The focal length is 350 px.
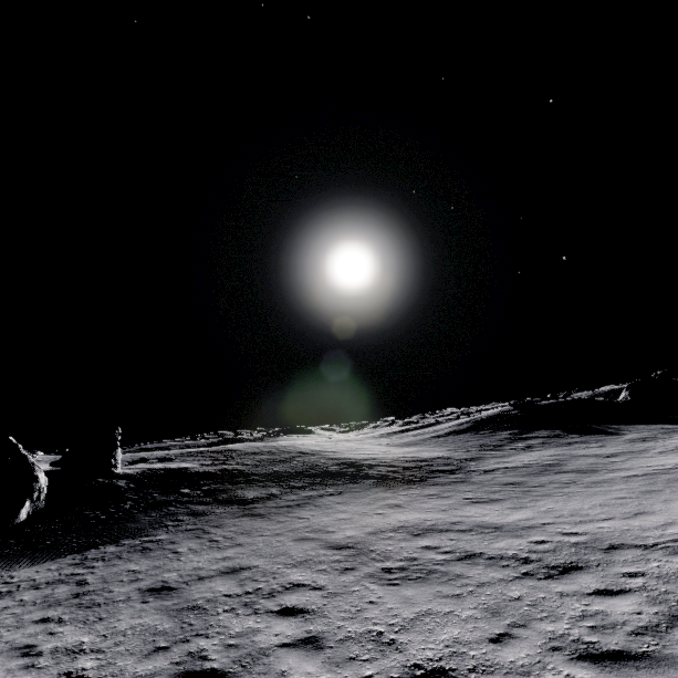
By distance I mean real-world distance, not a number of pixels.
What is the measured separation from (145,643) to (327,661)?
3.72 m

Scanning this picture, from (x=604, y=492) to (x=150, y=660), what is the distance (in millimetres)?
13282

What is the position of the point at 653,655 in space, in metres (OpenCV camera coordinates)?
(3.96, 4.03, 4.34)

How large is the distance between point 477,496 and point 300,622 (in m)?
9.22

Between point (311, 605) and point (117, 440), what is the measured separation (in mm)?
20863

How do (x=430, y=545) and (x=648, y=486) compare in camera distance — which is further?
(x=648, y=486)

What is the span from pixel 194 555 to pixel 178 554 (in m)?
0.67

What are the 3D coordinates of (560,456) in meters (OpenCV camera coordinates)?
(12.05, 6.57, 19.03)

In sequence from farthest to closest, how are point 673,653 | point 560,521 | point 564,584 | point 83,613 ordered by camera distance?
point 560,521 > point 83,613 > point 564,584 > point 673,653

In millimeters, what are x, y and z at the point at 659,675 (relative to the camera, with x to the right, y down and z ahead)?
(3745, 3962, 4014)

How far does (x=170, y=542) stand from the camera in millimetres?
12253

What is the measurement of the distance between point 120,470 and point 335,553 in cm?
1875

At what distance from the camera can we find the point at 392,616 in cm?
622

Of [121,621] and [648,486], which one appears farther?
[648,486]

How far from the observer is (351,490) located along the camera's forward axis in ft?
54.6

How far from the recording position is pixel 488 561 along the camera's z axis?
7907mm

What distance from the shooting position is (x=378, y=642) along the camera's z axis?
5552 mm

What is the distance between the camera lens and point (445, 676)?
4.61 meters

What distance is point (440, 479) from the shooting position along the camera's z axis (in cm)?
1695

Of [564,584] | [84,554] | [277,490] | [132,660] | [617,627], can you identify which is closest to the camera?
[617,627]

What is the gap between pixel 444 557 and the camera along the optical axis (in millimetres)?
8445

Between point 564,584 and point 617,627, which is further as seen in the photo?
point 564,584

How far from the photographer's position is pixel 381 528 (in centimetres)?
1117
